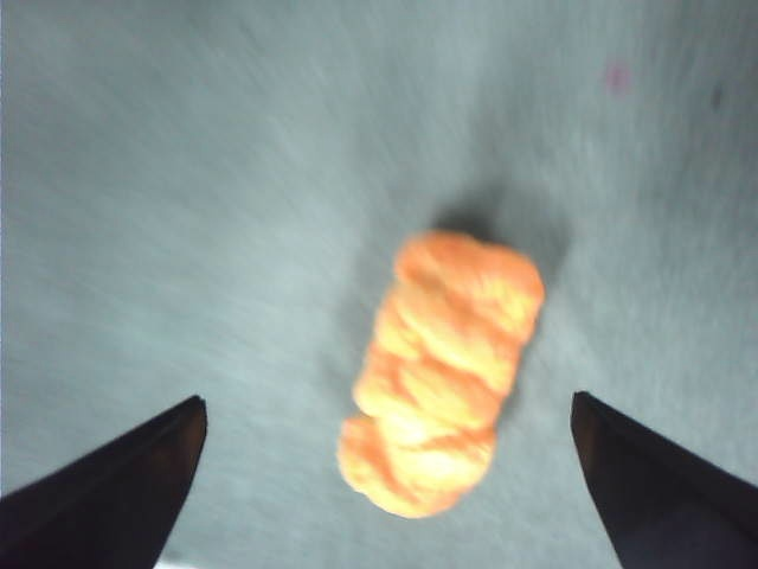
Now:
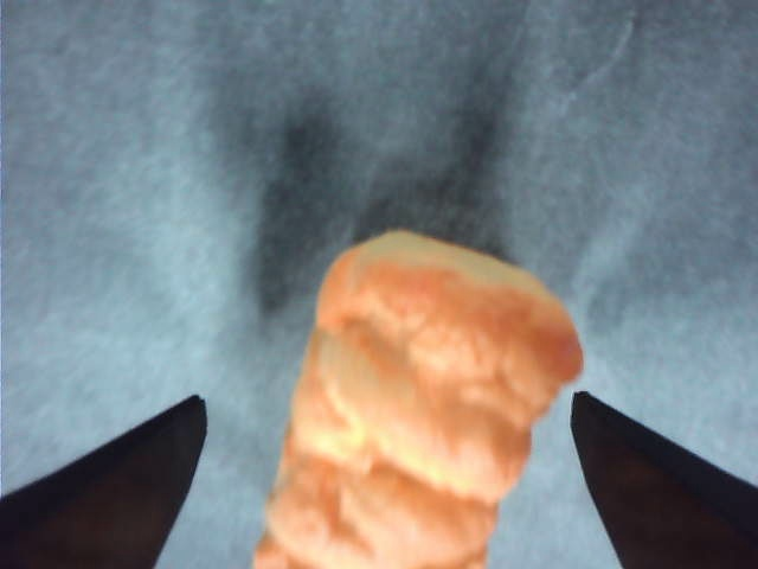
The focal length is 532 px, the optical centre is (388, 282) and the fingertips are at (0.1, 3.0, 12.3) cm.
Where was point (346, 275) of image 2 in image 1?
[415, 246]
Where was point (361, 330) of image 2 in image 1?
[420, 273]
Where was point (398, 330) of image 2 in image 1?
[441, 270]
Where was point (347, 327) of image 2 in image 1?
[413, 273]
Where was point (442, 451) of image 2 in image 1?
[459, 333]
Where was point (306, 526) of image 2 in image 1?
[378, 386]
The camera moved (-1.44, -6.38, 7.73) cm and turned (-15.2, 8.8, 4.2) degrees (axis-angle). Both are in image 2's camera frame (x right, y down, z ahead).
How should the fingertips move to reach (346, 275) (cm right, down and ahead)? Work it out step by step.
Match in image 1: (415, 246)
Lens distortion: small
With the camera's turn undone = (415, 246) rotated by (15.2, -8.8, -4.2) degrees = (324, 98)
Shift in y = 98 − 275 = -177 px
Pixels from centre = 98 − 282 = -184 px
Depth = (focal length × move down − pixels from centre × move ahead) ÷ shift = (532 × (-6.38) − (-184) × 7.73) ÷ (-177) = (-3394.16 − (-1422.32)) ÷ (-177) = -1971.84 ÷ (-177) = 11.1 cm
Right of the camera = (x − centre x) × depth ÷ focal length = (346 − 388) × 11.1 ÷ 532 = -0.9 cm
Down from the camera = (y − centre y) × depth ÷ focal length = (275 − 282) × 11.1 ÷ 532 = -0.1 cm
From the fingertips = (right, down, depth) − fingertips = (-0.9, -0.1, 11.1) − (0.1, 3.0, 12.3) = (-1.0, -3.1, -1.2) cm
Would closing now pinch that exact spot? no
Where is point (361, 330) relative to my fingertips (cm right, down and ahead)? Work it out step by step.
Match in image 1: (420, 273)
Lens distortion: small
With the camera's turn undone = (420, 273) rotated by (15.2, -8.8, -4.2) degrees = (331, 128)
Shift in y = 128 − 330 = -202 px
Pixels from centre = 128 − 282 = -154 px
Depth = (focal length × move down − pixels from centre × move ahead) ÷ shift = (532 × (-6.38) − (-154) × 7.73) ÷ (-202) = (-3394.16 − (-1190.42)) ÷ (-202) = -2203.74 ÷ (-202) = 10.9 cm
Right of the camera = (x − centre x) × depth ÷ focal length = (361 − 388) × 10.9 ÷ 532 = -0.6 cm
Down from the camera = (y − centre y) × depth ÷ focal length = (330 − 282) × 10.9 ÷ 532 = 1.0 cm
From the fingertips = (right, down, depth) − fingertips = (-0.6, 1.0, 10.9) − (0.1, 3.0, 12.3) = (-0.7, -2.0, -1.4) cm
Would closing now pinch that exact spot? no
